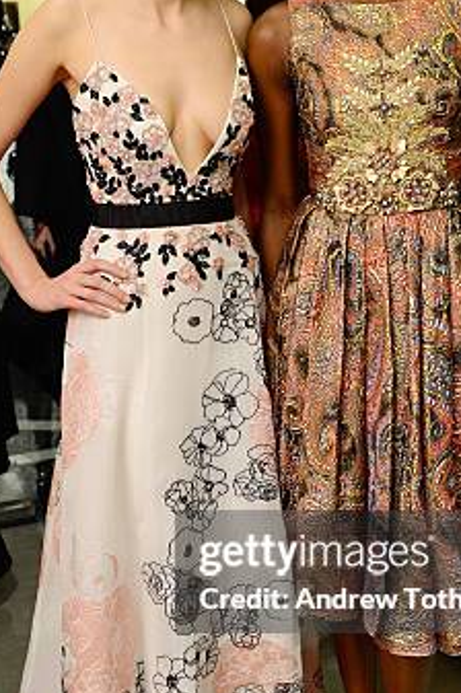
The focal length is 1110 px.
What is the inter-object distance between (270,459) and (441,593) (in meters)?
0.36

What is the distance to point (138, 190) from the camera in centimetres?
159

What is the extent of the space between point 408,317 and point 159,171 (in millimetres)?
430

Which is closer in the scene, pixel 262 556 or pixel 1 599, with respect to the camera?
pixel 262 556

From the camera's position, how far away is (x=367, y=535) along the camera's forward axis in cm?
178

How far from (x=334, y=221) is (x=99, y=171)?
14.3 inches

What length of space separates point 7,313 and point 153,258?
1.61 metres

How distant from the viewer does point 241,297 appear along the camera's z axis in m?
1.67

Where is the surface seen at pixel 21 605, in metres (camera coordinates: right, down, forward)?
(-0.54, 0.67, 2.87)

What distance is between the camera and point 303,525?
5.82 ft

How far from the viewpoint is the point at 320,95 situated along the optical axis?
165cm

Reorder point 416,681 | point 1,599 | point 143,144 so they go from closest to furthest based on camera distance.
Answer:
point 143,144 < point 416,681 < point 1,599

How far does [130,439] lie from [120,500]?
0.10 meters

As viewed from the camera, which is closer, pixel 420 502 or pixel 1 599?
pixel 420 502

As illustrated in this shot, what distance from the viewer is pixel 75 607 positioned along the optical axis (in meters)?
1.68

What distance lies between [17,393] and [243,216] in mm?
1967

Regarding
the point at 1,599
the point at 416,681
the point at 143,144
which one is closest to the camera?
the point at 143,144

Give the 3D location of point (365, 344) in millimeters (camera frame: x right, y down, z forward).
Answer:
(207, -3, 1699)

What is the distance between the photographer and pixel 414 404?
1.69m

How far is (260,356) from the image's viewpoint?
5.61 ft

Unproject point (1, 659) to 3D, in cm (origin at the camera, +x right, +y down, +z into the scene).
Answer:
(-54, 74, 263)

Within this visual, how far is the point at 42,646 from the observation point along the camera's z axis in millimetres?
1855

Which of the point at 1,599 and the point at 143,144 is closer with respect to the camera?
the point at 143,144
